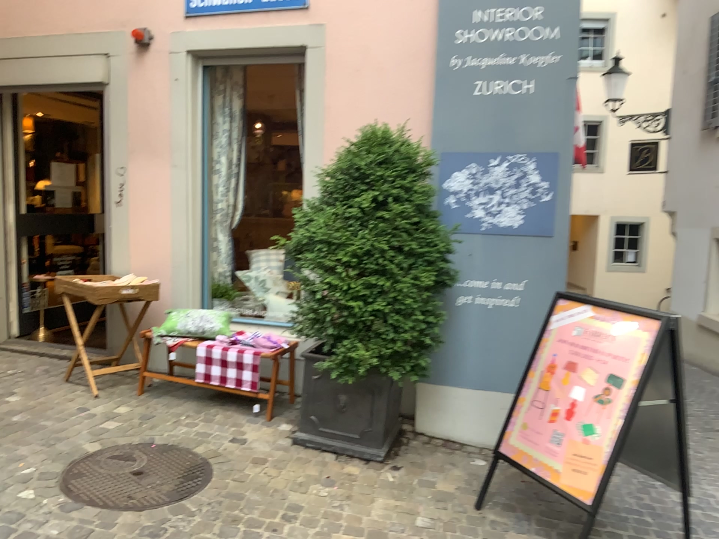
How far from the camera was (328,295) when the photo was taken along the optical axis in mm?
3119

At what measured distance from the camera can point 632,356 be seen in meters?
2.59

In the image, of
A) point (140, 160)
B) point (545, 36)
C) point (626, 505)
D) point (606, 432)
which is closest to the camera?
point (606, 432)

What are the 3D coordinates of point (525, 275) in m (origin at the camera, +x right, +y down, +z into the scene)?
(1.05, 0.03, 3.66)

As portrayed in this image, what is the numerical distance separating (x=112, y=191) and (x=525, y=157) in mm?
3322

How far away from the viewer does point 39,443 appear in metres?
3.03

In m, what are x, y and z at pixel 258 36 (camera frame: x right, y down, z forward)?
(-0.67, -1.64, 4.21)

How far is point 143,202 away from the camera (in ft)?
15.1

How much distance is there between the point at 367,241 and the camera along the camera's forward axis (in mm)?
2992

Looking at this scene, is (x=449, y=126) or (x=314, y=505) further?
(x=449, y=126)

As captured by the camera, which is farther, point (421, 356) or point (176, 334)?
point (176, 334)

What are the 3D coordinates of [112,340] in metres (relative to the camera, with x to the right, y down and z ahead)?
(-1.92, 0.56, 4.76)

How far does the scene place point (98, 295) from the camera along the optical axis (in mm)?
3918

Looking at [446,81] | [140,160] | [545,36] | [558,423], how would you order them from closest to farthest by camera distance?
[558,423], [545,36], [446,81], [140,160]

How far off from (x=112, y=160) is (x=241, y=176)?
1.11 metres

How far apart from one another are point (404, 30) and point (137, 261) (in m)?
2.61

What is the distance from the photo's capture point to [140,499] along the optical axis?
8.82 ft

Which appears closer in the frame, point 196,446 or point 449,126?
point 196,446

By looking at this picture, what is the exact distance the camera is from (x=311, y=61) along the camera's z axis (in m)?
4.12

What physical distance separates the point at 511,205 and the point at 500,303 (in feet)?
1.98

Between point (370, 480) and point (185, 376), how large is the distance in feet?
5.68

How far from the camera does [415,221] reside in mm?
3125

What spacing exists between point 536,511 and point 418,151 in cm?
191
